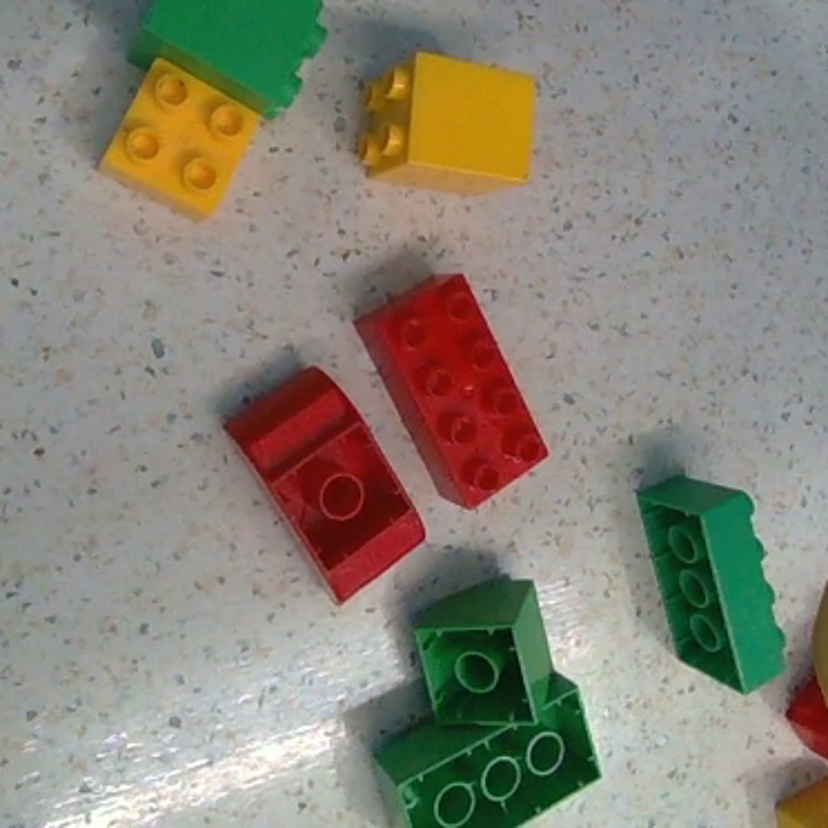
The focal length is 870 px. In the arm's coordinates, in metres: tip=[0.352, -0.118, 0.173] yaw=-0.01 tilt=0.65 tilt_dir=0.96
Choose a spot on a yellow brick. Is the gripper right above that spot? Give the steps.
Yellow brick: at (179, 136)
Going straight down, the gripper lands at: (158, 442)
Offset right in the picture ≈ 0.000 m
Offset up in the picture ≈ 0.082 m
Picture right, in the arm's axes = (cos(yaw), sin(yaw)) = (cos(-0.01), sin(-0.01)) = (1.000, -0.010)
Picture up, in the arm's axes = (-sin(yaw), cos(yaw)) = (0.010, 1.000)
Move = offset right * picture right + offset up * picture up = 0.000 * (1.000, -0.010) + 0.082 * (0.010, 1.000) = (0.001, 0.082) m
Goal = tip + move = (0.352, -0.118) + (0.001, 0.082) = (0.353, -0.036) m
Distance to move = sqrt(0.001^2 + 0.082^2) = 0.082 m
Lined up (within 0.02 m)? 0.082 >= 0.02, so no
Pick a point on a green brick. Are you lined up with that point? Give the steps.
Green brick: at (230, 18)
Going straight down, the gripper lands at: (158, 442)
Offset right in the picture ≈ 0.011 m
Offset up in the picture ≈ 0.110 m
Picture right, in the arm's axes = (cos(yaw), sin(yaw)) = (cos(-0.01), sin(-0.01)) = (1.000, -0.010)
Picture up, in the arm's axes = (-sin(yaw), cos(yaw)) = (0.010, 1.000)
Move = offset right * picture right + offset up * picture up = 0.011 * (1.000, -0.010) + 0.110 * (0.010, 1.000) = (0.012, 0.110) m
Goal = tip + move = (0.352, -0.118) + (0.012, 0.110) = (0.364, -0.008) m
Distance to move = sqrt(0.012^2 + 0.110^2) = 0.111 m
Lined up (within 0.02 m)? 0.111 >= 0.02, so no
